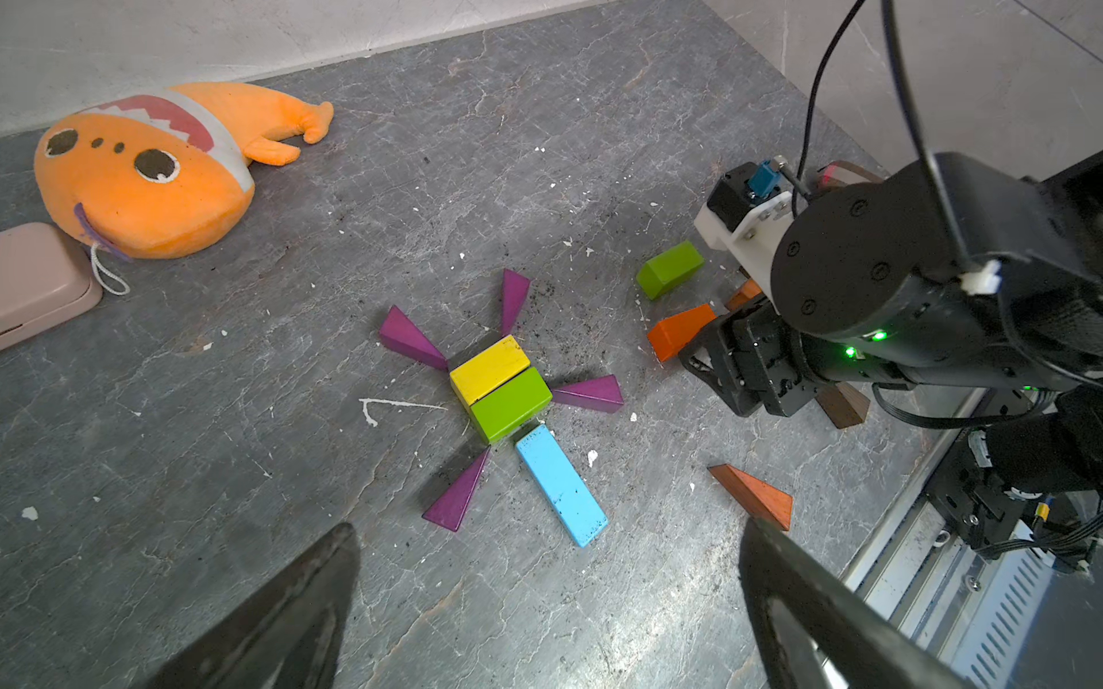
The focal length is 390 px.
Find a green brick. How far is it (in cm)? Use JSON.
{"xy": [675, 264], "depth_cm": 38.3}
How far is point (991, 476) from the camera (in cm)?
36.7
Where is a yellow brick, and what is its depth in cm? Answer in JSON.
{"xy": [496, 364], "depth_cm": 31.0}
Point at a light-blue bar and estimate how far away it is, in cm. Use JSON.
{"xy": [583, 518], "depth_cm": 28.9}
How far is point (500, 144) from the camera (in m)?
0.445
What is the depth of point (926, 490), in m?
0.367
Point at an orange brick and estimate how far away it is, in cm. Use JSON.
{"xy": [664, 340], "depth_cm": 35.6}
